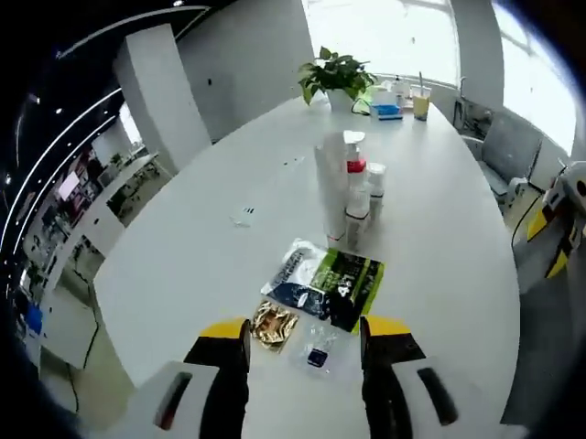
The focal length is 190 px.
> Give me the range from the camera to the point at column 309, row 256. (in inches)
12.2 in
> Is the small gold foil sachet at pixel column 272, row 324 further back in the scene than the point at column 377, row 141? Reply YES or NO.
NO
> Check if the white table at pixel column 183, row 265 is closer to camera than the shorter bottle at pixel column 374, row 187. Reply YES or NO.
NO
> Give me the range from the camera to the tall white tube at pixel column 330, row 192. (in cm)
22.4 cm
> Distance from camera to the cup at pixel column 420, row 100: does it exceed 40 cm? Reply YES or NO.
YES
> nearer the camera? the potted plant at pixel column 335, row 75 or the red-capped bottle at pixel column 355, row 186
the red-capped bottle
